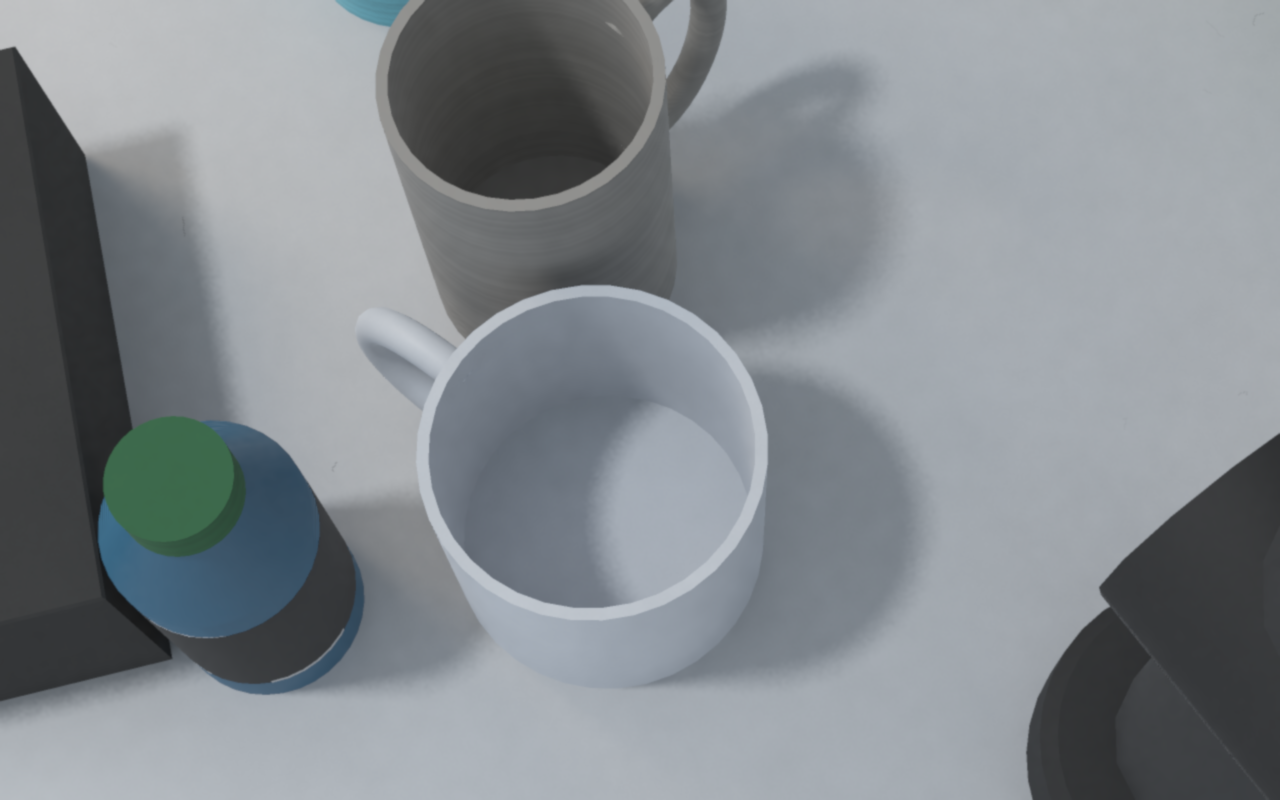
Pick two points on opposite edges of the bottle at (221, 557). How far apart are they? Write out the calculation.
True size ≈ 5.0 cm
Endpoints: (154, 625), (303, 477)
Size in the image = √((303 − 154)² + (625 − 477)²) = 210 px
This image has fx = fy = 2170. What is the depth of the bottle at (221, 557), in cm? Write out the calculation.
Depth = focal length × true size / size in the image = 2170 × 5.0 / 210 = 51.7 cm
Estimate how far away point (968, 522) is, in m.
0.605
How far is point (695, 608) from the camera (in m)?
0.540
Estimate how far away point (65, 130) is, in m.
0.631
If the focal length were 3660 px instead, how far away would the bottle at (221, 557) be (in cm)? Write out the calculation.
Depth = focal length × true size / size in the image = 3660 × 5.0 / 210 = 87.1 cm
